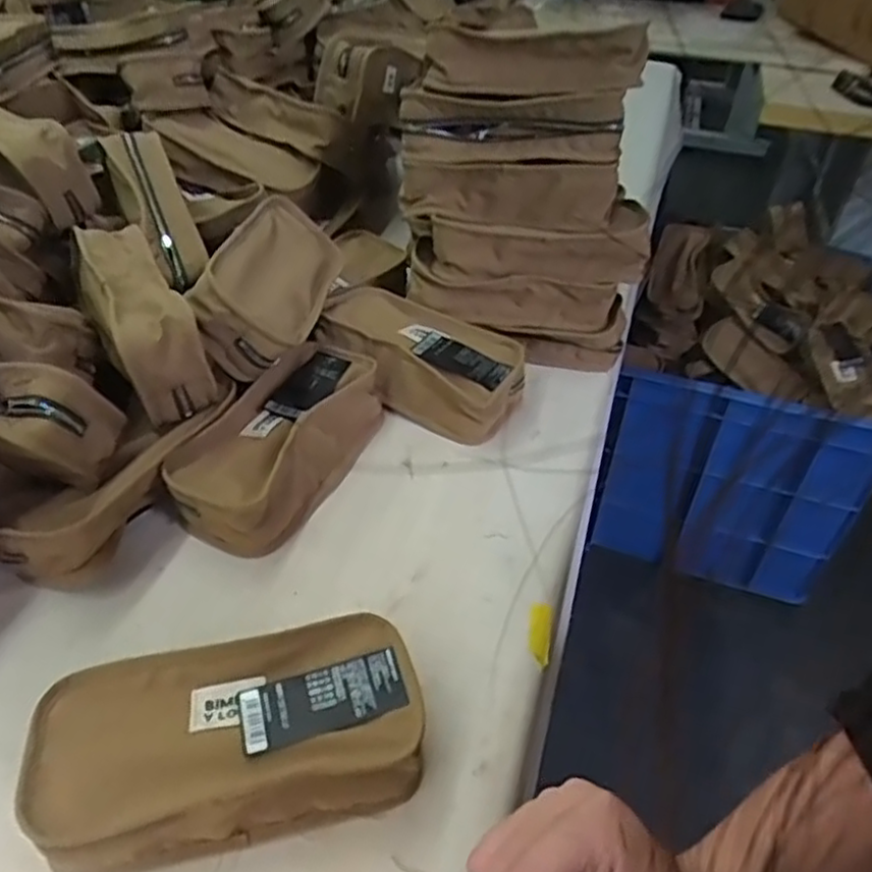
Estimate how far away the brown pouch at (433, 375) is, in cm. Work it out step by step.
Edge pixels: (317, 325), (517, 402)
Real size ≈ 18.9 cm
Size in the image = √((517 − 317)² + (402 − 325)²) = 214 px
Focal length ≈ 710 px
Depth = focal length × real size / size in the image = 710 × 18.9 / 214 = 62.7 cm
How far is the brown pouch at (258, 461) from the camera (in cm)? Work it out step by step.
Edge pixels: (186, 528), (374, 363)
Real size ≈ 19.4 cm
Size in the image = √((374 − 186)² + (528 − 363)²) = 250 px
Depth = focal length × real size / size in the image = 710 × 19.4 / 250 = 55.1 cm
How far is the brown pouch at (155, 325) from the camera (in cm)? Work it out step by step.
Edge pixels: (79, 228), (182, 419)
Real size ≈ 16.8 cm
Size in the image = √((182 − 79)² + (419 − 228)²) = 217 px
Depth = focal length × real size / size in the image = 710 × 16.8 / 217 = 55.0 cm
